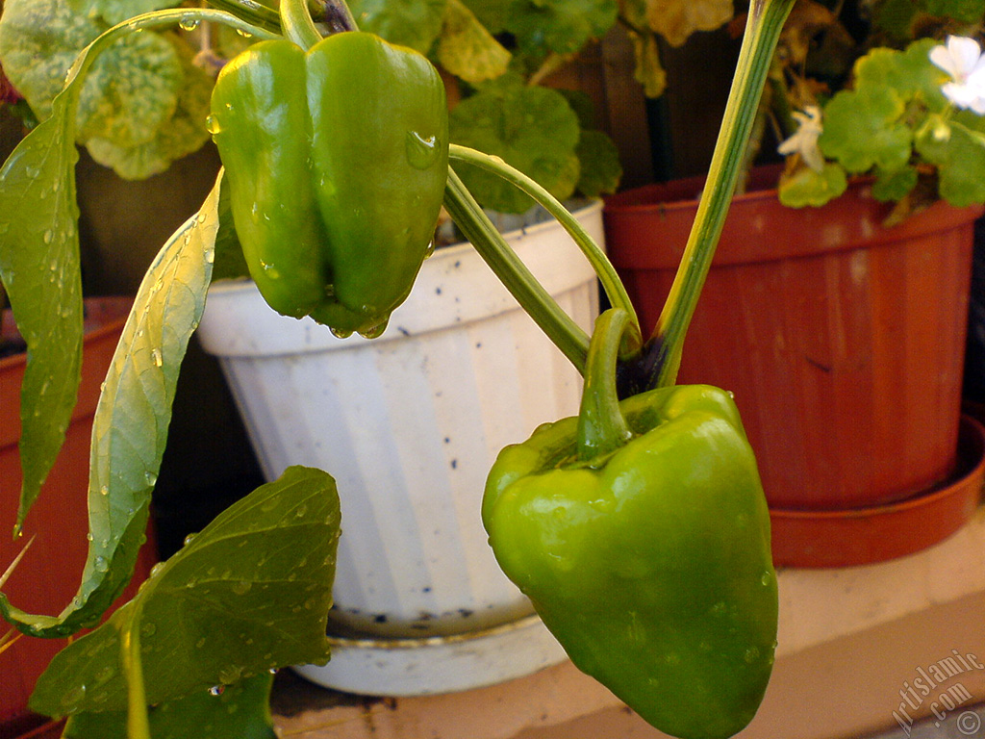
Of the broad green leaf @ (x=216, y=603) and the pot base @ (x=437, y=661), which lies nearer to the camera?
Answer:
The broad green leaf
